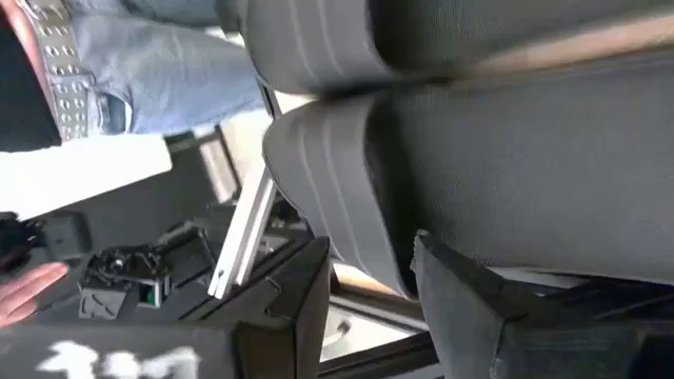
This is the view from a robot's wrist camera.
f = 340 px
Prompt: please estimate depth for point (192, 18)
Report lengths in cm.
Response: 68

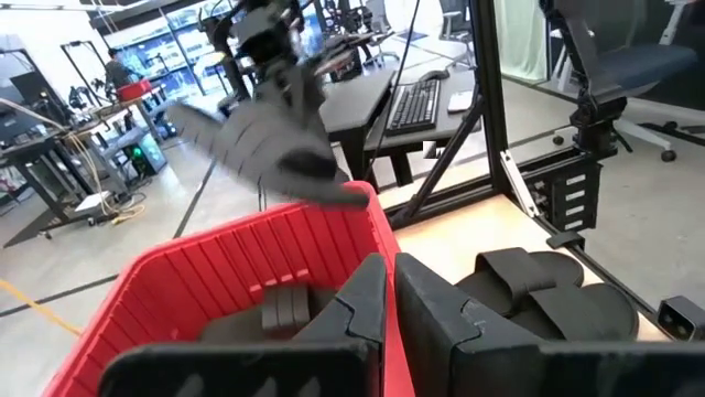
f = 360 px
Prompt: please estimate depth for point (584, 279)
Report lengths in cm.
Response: 56

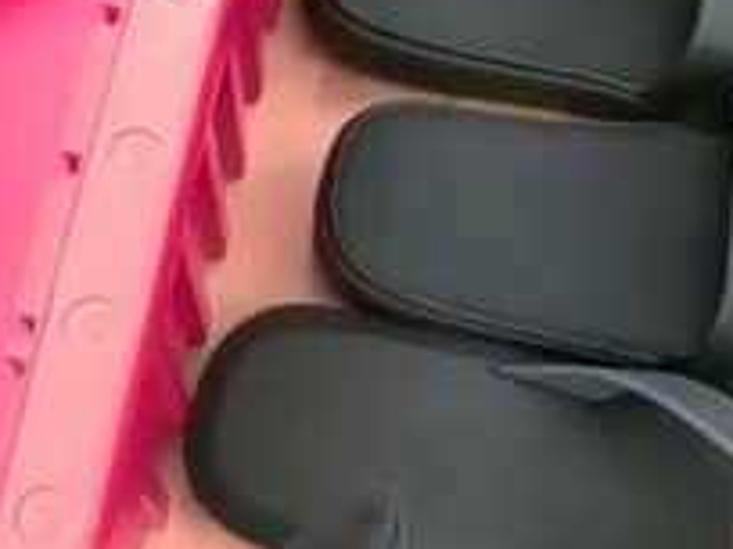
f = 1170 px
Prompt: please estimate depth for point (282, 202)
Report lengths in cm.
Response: 43

